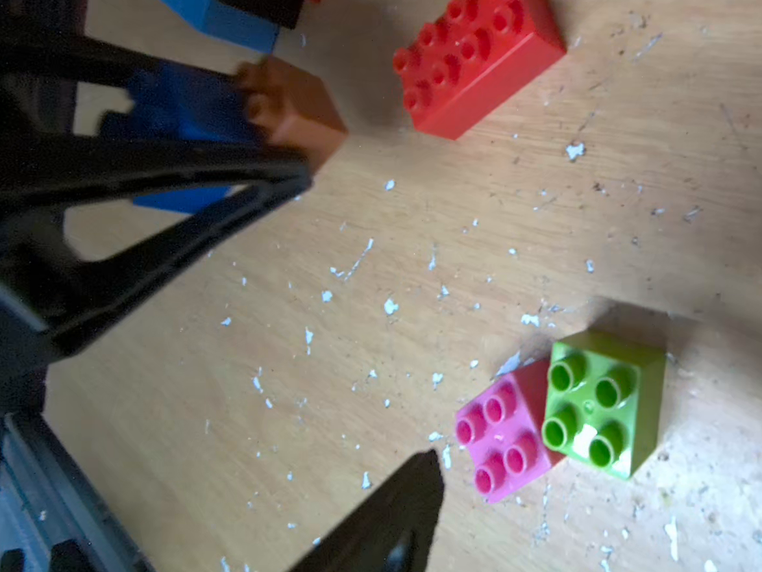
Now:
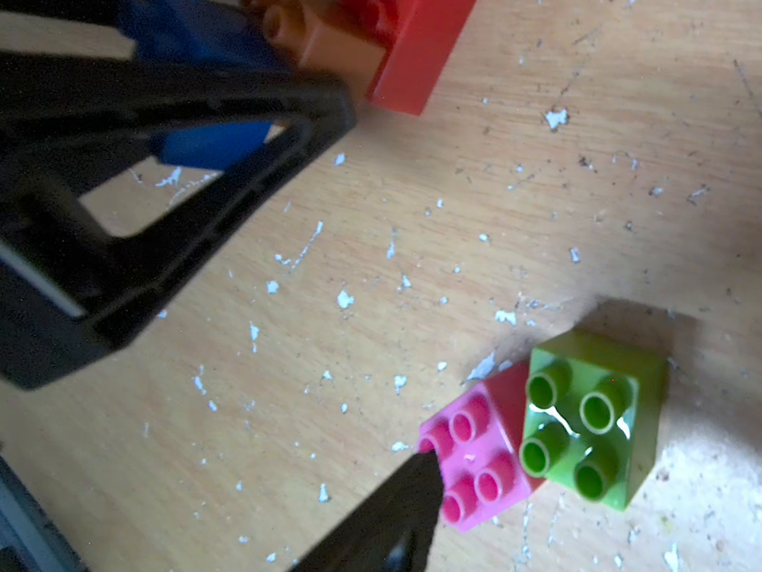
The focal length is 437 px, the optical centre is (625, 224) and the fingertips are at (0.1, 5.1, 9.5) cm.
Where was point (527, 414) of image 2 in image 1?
[548, 398]
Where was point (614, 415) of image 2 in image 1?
[620, 396]
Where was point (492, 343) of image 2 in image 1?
[518, 343]
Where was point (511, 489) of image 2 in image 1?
[534, 464]
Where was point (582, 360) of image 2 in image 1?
[595, 352]
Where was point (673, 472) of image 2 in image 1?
[672, 453]
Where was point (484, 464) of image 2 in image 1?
[512, 442]
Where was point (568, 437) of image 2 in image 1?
[583, 416]
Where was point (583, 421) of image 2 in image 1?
[595, 401]
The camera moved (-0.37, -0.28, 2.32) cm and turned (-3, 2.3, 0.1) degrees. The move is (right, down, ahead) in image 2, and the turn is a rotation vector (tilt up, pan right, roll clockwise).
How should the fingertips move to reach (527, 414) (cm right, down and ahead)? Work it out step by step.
Match in image 1: (548, 398)
Lens distortion: small
With the camera's turn undone = (548, 398) rotated by (3, -2.3, -0.1) degrees = (532, 373)
Shift in y = 373 − 414 = -41 px
Pixels from centre = 373 − 224 = 149 px
Depth = (focal length × move down − pixels from centre × move ahead) / shift = (437 × (-0.28) − 149 × 2.32) / (-41) = (-122.36 − 345.68) / (-41) = -468.04 / (-41) = 11.4 cm
Right of the camera ≈ -2.6 cm
Down from the camera ≈ 4.6 cm
Offset = (right, down, depth) − fingertips = (-2.6, 4.6, 11.4) − (0.1, 5.1, 9.5) = (-2.7, -0.5, 1.9) cm
Would the fingertips close on that exact spot? no
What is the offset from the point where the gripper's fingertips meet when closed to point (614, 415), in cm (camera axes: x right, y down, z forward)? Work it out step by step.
Match in image 1: (620, 396)
Lens distortion: small
With the camera's turn undone = (620, 396) rotated by (3, -2.3, -0.1) degrees = (603, 370)
Shift in y = 370 − 415 = -45 px
Pixels from centre = 370 − 224 = 146 px
Depth = (focal length × move down − pixels from centre × move ahead) / shift = (437 × (-0.28) − 146 × 2.32) / (-45) = (-122.36 − 338.72) / (-45) = -461.08 / (-45) = 10.2 cm
Right of the camera ≈ -0.3 cm
Down from the camera ≈ 4.2 cm
Offset = (right, down, depth) − fingertips = (-0.3, 4.2, 10.2) − (0.1, 5.1, 9.5) = (-0.4, -0.9, 0.7) cm
Would the fingertips close on that exact spot? maybe
